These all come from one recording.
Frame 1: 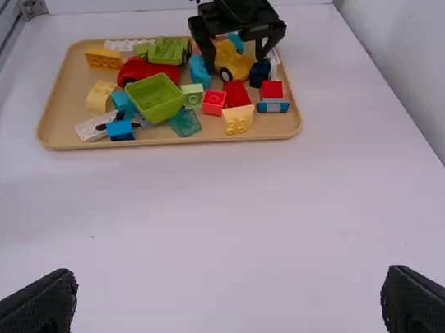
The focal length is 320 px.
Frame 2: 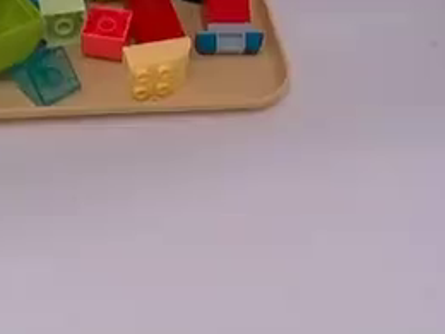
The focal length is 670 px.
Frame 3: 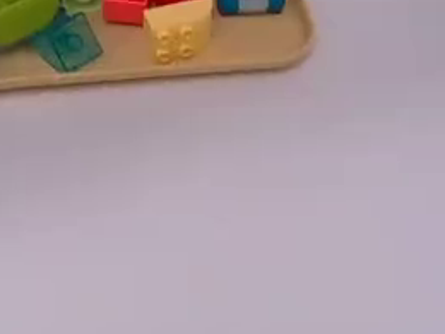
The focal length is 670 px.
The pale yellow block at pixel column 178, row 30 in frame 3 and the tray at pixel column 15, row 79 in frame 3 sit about eleven centimetres from each other.
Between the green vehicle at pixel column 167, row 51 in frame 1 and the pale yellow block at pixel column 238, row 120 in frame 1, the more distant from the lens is the green vehicle.
